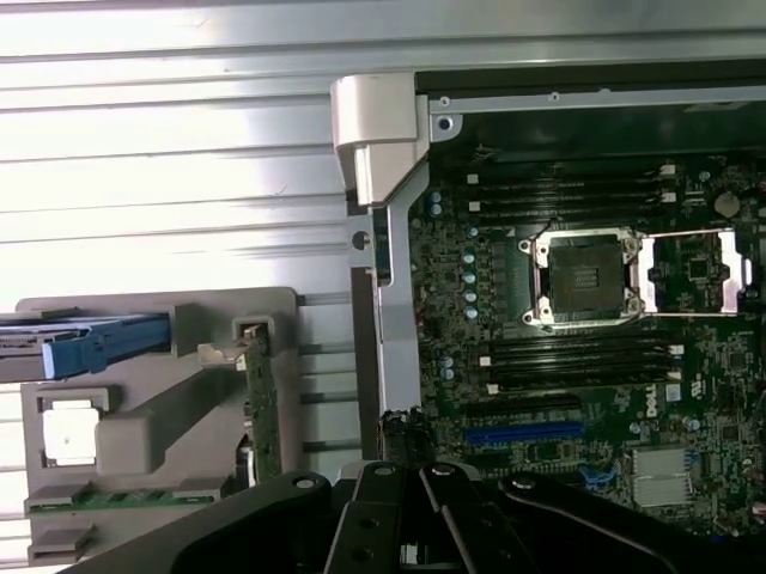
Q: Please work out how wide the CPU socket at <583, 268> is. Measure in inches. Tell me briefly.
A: Maybe 3.2 in.
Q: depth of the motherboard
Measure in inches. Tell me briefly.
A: Roughly 14.3 in.
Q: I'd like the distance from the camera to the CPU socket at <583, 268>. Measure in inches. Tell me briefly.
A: Roughly 14.3 in from the viewpoint.
